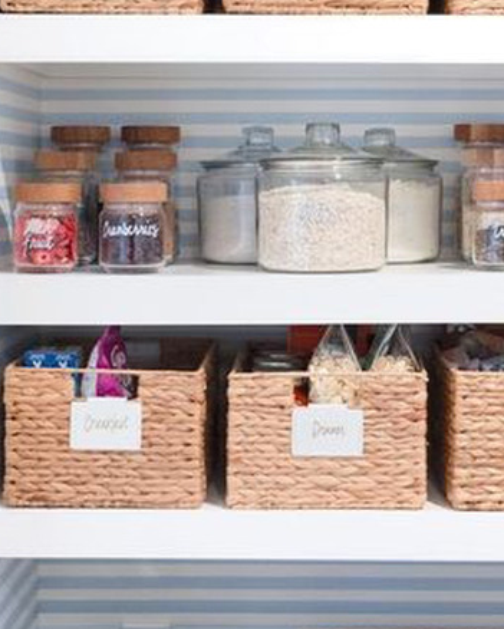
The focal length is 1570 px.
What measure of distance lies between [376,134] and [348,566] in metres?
0.64

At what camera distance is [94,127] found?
216 centimetres

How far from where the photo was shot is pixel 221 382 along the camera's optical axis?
88.5 inches

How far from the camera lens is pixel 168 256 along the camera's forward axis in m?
2.03

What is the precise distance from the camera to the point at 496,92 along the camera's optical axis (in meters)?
2.24

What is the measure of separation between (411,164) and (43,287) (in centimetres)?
50

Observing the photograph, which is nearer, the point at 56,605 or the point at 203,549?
the point at 203,549

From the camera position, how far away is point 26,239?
198cm

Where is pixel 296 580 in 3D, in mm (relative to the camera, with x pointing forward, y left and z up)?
(2303, -65, -391)

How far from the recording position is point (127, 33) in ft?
6.34

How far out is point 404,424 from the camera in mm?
1928

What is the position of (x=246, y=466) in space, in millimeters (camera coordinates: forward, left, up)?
(1943, 7, -187)

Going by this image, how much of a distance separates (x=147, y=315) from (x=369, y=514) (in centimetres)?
37

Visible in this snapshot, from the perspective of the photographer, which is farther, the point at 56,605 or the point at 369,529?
the point at 56,605

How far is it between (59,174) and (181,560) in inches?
21.0

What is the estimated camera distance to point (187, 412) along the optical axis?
6.39 ft

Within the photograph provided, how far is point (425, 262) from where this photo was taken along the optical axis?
2101 millimetres

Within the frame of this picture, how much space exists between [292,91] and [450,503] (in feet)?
2.18

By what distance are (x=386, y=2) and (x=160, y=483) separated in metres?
0.65

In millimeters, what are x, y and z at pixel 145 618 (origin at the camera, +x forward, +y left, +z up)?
(2326, 156, -448)
